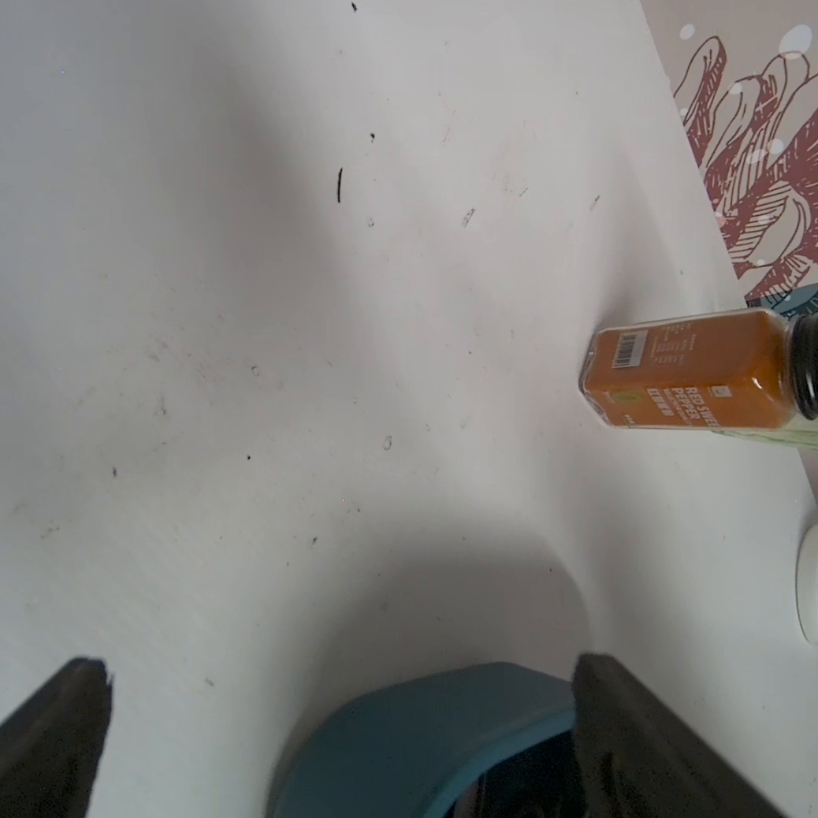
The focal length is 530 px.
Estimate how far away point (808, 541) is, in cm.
50.0
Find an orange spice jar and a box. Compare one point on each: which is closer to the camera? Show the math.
Orange spice jar: at (726, 373), depth ≈ 24.1 cm
Box: at (382, 742), depth ≈ 16.1 cm
Compare the depths: 16.1 < 24.1
Answer: box
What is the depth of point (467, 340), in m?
0.25
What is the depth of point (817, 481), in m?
0.58
